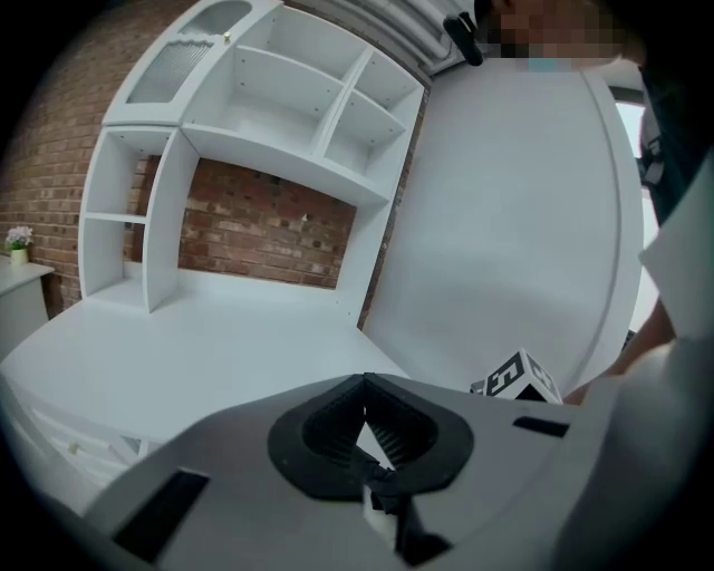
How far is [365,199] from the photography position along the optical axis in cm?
62.7

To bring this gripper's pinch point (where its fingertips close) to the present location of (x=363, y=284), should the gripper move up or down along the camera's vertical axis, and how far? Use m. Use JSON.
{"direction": "up", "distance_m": 0.058}

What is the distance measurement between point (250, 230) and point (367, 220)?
51.2 centimetres

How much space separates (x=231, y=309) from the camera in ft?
1.608

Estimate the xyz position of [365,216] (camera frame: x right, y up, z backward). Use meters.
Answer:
(0.022, 0.306, -0.708)

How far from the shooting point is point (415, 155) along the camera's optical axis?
0.924m

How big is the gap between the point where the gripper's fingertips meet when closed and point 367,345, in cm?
48.0

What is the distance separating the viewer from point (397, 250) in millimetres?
986

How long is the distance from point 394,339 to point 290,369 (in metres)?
0.684

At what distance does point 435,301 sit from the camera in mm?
752

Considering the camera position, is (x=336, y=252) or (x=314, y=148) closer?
(x=314, y=148)

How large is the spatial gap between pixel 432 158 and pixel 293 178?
2.659 feet

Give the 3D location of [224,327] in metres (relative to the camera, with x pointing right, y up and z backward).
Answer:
(-0.382, -0.116, -0.392)

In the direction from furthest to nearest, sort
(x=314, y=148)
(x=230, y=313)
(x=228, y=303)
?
(x=228, y=303) > (x=230, y=313) > (x=314, y=148)

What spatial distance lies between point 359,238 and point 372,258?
5.65 inches

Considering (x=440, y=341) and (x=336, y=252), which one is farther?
(x=336, y=252)

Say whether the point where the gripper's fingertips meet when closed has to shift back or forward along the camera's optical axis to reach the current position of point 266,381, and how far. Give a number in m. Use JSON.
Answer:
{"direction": "forward", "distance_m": 0.175}

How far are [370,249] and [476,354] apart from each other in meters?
0.599

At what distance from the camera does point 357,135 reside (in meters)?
0.621

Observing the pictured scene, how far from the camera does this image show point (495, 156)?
52.6 cm

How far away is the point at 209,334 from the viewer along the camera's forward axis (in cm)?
33.9

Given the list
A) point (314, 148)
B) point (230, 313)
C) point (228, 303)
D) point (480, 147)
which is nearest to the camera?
point (314, 148)

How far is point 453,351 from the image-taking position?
0.645m

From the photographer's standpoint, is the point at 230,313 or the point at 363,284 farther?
the point at 363,284

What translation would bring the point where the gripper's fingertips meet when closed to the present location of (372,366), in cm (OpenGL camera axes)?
(2.5, -17.5, -34.1)

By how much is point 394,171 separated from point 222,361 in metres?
0.787

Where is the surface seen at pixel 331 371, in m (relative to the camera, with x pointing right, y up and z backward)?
(-0.070, -0.211, -0.383)
